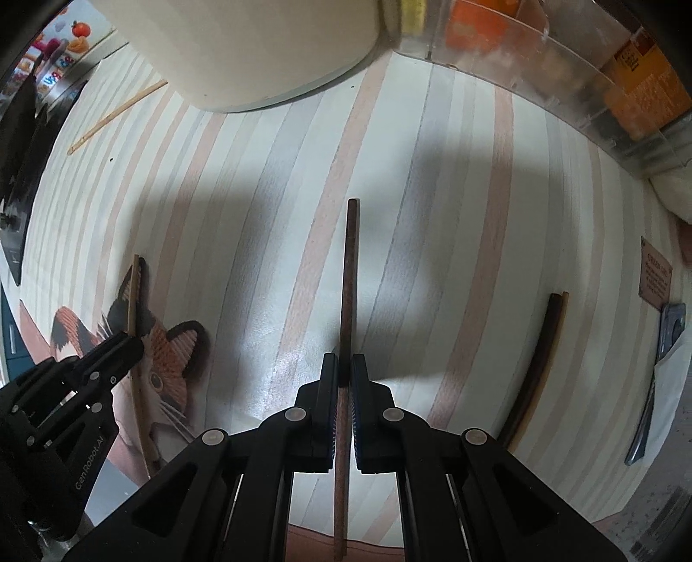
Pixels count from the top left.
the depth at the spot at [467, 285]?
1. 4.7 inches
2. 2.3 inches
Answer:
1. 4.7 inches
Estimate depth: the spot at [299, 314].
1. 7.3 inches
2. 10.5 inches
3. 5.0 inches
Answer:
3. 5.0 inches
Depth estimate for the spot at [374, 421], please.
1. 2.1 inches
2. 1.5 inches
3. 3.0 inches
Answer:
3. 3.0 inches
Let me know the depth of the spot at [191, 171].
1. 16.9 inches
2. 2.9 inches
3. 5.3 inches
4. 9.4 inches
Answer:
3. 5.3 inches
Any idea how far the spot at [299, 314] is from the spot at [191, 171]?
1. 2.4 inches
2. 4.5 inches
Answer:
2. 4.5 inches
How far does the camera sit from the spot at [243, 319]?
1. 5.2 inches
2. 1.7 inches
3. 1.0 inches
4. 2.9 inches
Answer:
1. 5.2 inches
